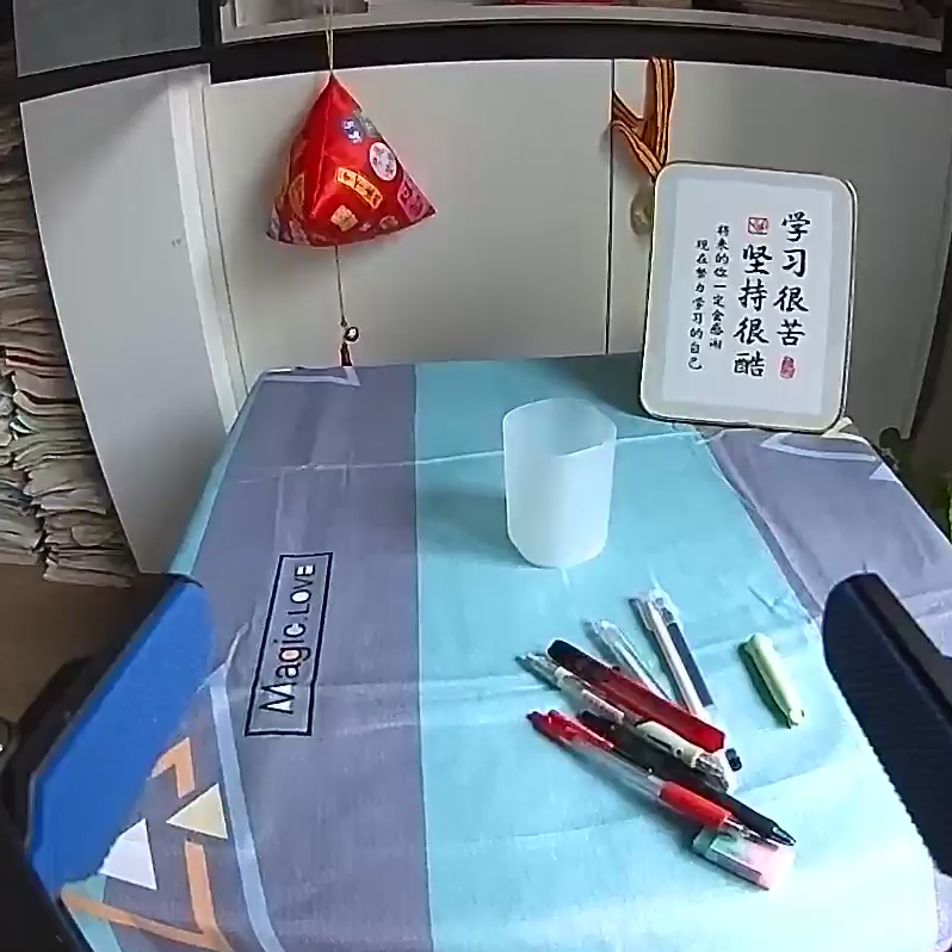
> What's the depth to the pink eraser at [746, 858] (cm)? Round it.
28 centimetres
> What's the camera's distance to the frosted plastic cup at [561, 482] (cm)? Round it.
46 centimetres
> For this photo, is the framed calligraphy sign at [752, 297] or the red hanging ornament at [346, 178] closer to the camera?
the framed calligraphy sign
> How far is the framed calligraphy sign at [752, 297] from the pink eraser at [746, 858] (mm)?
482 millimetres
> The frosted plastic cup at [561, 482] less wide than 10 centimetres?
yes
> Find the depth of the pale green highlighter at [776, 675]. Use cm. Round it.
38 centimetres
